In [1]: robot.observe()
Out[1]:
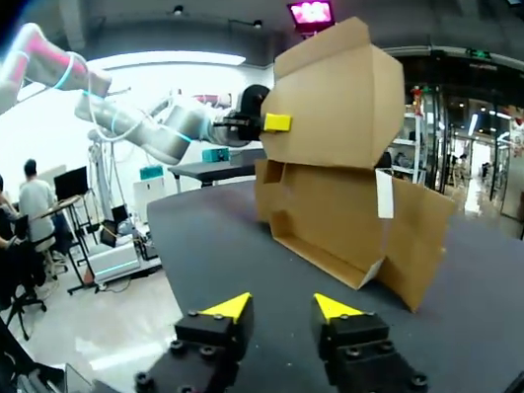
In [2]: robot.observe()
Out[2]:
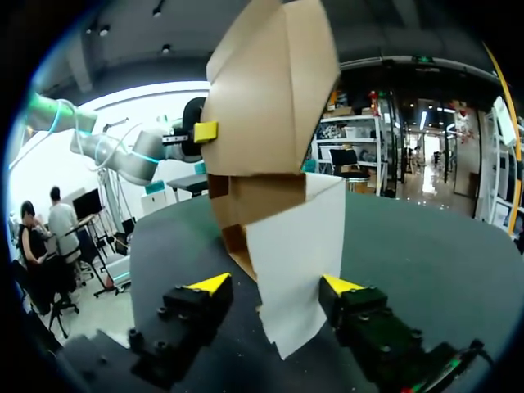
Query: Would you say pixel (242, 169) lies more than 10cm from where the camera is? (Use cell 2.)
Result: yes
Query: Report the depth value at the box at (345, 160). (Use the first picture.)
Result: Its depth is about 20.3cm.
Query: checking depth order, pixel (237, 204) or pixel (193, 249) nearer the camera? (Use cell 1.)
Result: Pixel (193, 249) is nearer the lens.
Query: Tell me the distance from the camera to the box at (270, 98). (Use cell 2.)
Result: Roughly 9.7cm.
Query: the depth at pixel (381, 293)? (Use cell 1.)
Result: 20.0cm.
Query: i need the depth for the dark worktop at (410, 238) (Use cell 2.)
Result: That's 25.3cm.
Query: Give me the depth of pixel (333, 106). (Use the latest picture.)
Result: Pixel (333, 106) sits about 227.3cm away.
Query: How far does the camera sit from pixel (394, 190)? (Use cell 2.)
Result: Roughly 202.2cm.
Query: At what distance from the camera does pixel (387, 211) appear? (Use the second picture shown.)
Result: Roughly 38.9cm from the viewpoint.
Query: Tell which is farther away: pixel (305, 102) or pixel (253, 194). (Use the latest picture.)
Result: Pixel (253, 194), it's more distant.
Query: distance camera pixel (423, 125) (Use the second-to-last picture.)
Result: Pixel (423, 125) sits about 197.2cm away.
